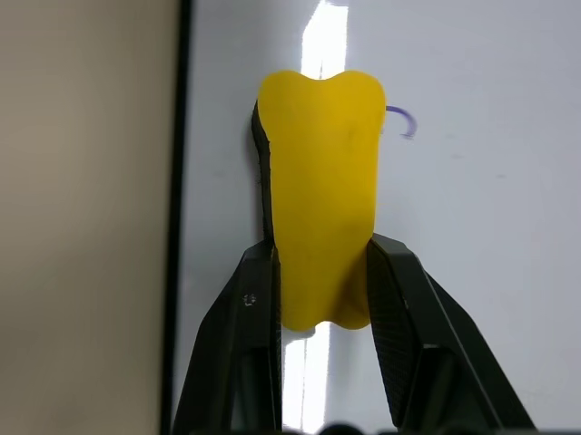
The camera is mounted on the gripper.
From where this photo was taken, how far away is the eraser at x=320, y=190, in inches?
Approximately 3.5 in.
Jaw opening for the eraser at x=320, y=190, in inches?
Looks like 1.1 in.
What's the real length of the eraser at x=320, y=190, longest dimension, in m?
Around 0.061 m long.
